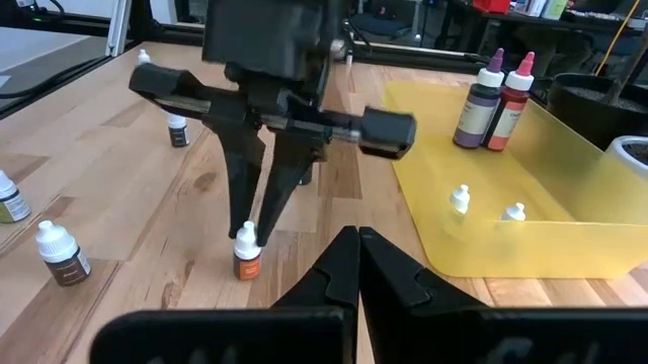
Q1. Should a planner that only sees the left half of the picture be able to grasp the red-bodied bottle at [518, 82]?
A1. no

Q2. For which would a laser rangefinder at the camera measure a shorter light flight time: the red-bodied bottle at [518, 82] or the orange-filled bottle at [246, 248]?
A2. the orange-filled bottle

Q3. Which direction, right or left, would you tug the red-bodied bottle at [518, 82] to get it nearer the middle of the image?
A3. left

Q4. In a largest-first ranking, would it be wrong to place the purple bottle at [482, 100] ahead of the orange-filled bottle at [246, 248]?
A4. no

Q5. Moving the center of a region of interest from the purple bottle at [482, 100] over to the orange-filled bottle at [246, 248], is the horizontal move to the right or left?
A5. left

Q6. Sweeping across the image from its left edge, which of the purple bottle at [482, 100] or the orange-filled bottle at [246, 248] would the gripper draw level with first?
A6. the orange-filled bottle

